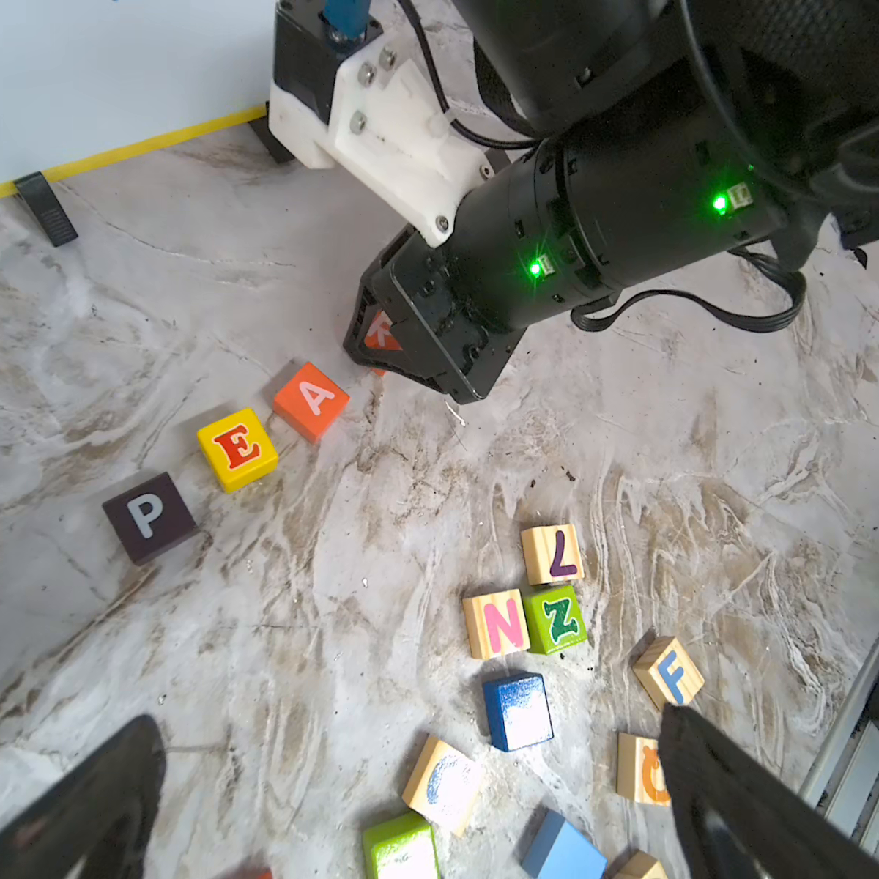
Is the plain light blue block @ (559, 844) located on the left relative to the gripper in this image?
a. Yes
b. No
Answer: b.
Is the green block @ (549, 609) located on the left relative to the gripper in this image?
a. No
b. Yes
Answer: a.
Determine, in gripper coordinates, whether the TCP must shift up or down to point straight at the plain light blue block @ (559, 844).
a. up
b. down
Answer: b.
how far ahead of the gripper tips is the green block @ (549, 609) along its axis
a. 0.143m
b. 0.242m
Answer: a.
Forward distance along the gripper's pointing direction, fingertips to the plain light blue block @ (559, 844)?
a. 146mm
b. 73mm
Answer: b.
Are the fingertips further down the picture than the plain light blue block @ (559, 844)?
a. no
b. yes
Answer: a.
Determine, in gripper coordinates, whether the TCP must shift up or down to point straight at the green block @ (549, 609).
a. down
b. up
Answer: a.
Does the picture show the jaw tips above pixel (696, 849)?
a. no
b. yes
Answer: b.
